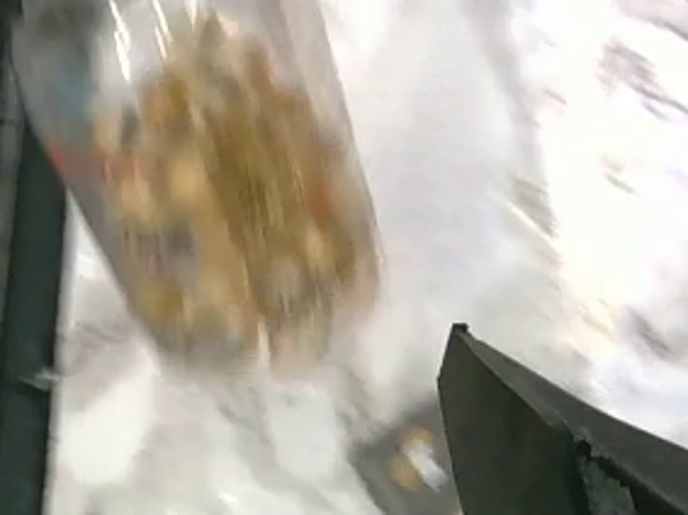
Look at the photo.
lens-to-surface at (604, 460) distance (millimeters): 100
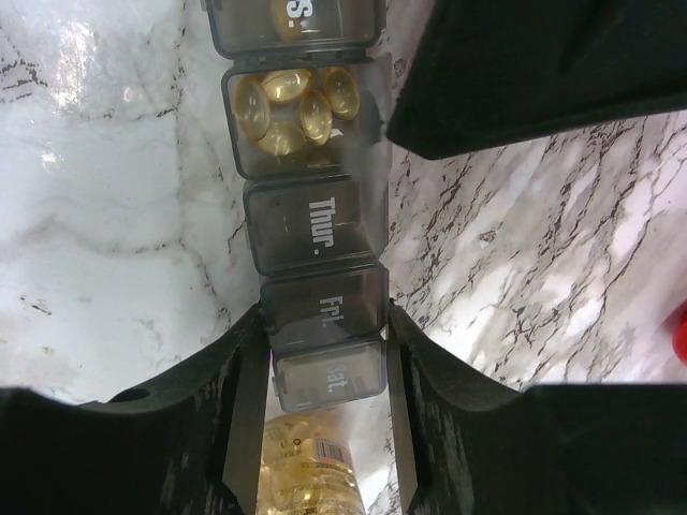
lens-to-surface at (365, 497) distance (millimeters): 223
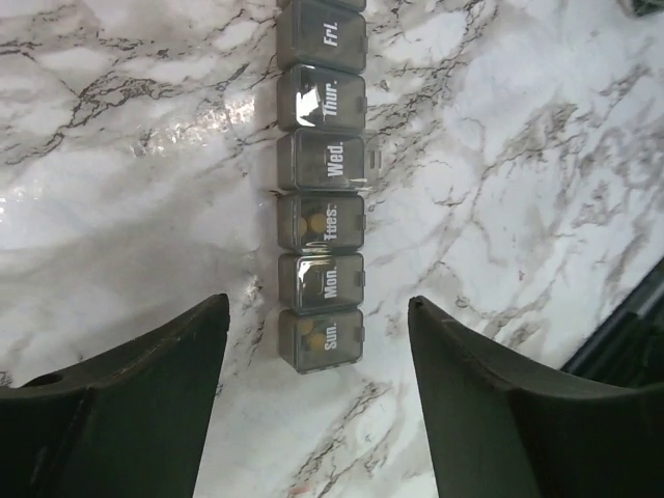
lens-to-surface at (306, 267) distance (millimeters): 187
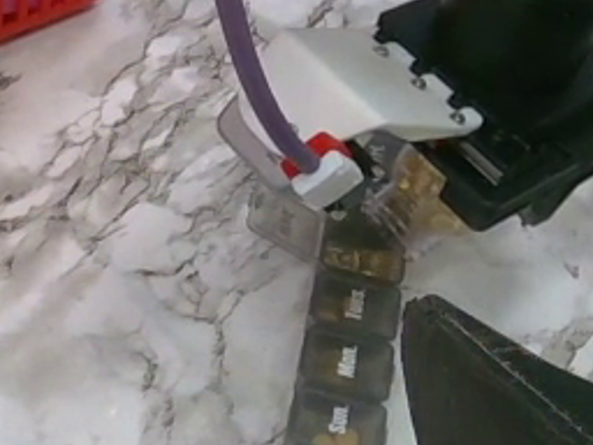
lens-to-surface at (251, 432) distance (millimeters): 392
